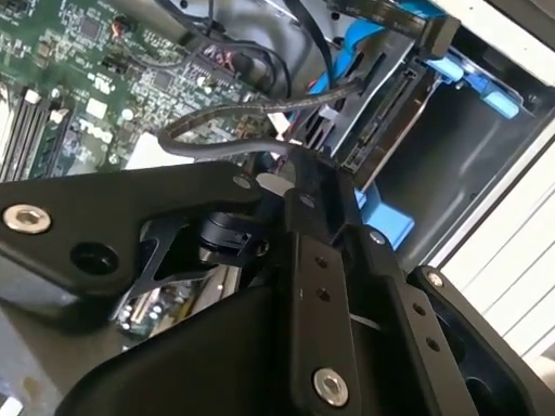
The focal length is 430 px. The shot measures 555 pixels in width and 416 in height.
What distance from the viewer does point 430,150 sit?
0.268m

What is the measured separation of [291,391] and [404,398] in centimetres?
2.6

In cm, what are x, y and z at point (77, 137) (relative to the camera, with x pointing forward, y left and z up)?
(34.5, 15.8, 5.6)

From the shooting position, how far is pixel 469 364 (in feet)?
0.331

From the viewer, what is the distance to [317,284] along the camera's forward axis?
87mm

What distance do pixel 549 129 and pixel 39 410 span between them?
0.198 m

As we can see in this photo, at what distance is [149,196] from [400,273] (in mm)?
65

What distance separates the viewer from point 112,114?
1.099ft

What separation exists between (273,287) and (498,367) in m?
0.053

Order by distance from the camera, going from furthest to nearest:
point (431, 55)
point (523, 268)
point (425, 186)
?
point (523, 268) > point (425, 186) > point (431, 55)

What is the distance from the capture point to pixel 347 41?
0.187 metres

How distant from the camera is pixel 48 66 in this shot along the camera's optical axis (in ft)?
1.053

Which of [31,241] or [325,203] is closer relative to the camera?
[31,241]

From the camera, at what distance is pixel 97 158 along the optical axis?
0.353 metres

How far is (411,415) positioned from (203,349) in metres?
0.037

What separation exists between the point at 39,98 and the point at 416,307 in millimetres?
320

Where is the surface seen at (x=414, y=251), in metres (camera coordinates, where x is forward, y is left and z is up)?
(0.229, -0.074, -0.024)

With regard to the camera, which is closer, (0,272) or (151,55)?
(0,272)

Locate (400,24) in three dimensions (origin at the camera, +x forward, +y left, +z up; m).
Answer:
(0.144, -0.042, 0.063)

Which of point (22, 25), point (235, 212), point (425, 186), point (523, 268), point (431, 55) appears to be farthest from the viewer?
point (523, 268)

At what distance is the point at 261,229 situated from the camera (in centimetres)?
11.0

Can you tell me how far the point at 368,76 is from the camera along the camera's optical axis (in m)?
0.212
